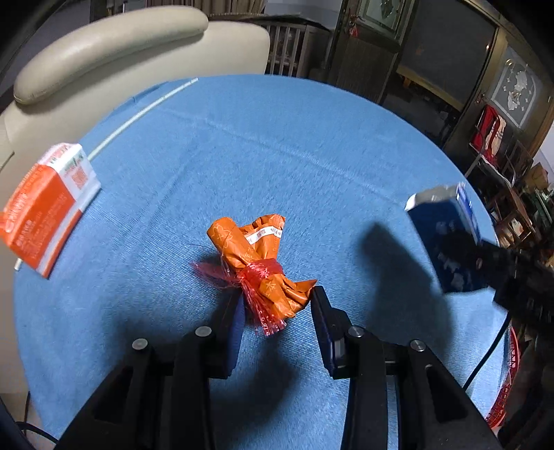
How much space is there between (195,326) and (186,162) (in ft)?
0.592

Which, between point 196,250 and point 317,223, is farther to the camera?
point 317,223

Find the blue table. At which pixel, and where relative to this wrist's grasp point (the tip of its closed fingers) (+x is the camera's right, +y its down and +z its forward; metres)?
(277,156), offset (0.002, -0.134, 0.114)

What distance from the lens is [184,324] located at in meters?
0.131

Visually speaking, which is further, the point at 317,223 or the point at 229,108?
the point at 229,108

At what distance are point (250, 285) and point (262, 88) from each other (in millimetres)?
464

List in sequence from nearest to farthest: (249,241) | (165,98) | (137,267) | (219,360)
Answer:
(219,360), (249,241), (137,267), (165,98)

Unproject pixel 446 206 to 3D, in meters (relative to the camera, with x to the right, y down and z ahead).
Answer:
(0.115, -0.021, 0.108)

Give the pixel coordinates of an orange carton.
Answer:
(45, 208)

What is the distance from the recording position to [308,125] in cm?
30.5

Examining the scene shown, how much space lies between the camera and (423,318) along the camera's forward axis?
15.2cm

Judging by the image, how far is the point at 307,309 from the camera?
14.9 centimetres

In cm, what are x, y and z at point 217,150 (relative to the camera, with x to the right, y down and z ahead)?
(-7.1, -10.8, 23.9)

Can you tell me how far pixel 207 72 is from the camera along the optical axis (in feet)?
1.515

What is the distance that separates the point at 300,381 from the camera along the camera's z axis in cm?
12.0

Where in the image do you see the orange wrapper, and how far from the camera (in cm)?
[258,263], 11.2 cm

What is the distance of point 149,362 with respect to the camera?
56 millimetres

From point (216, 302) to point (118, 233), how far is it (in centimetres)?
11.8

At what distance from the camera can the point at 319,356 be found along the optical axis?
0.429 ft

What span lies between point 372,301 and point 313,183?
0.447 feet
